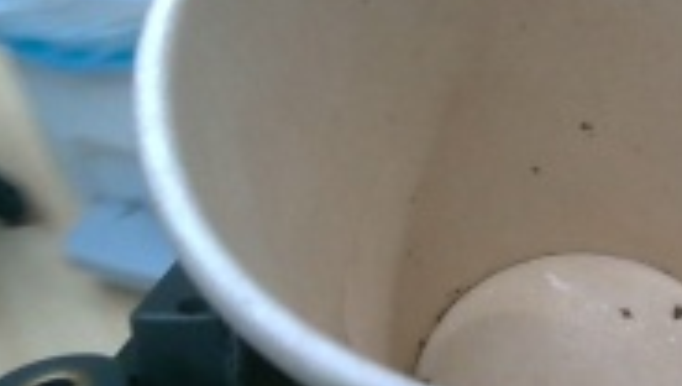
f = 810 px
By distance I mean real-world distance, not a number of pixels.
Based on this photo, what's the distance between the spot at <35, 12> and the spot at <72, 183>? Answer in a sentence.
The distance of the spot at <35, 12> from the spot at <72, 183> is about 12.3 cm.
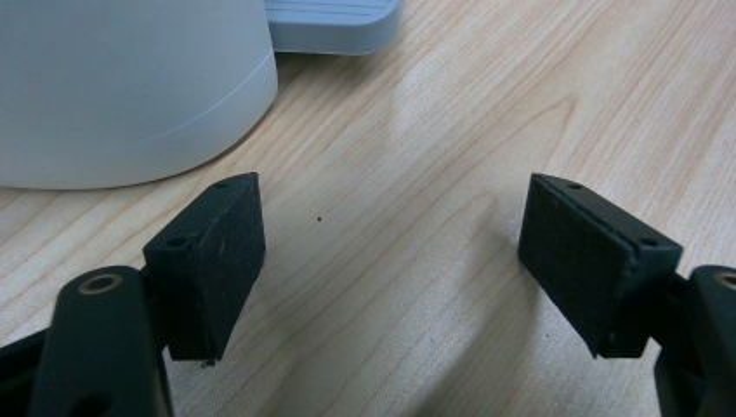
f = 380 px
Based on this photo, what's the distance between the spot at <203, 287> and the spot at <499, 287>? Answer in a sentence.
The distance of the spot at <203, 287> from the spot at <499, 287> is about 7.3 cm.
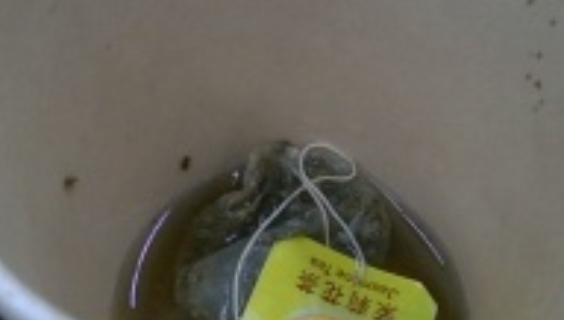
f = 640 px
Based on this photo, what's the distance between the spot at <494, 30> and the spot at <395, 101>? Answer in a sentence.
The distance of the spot at <494, 30> from the spot at <395, 101> is about 2.0 cm.
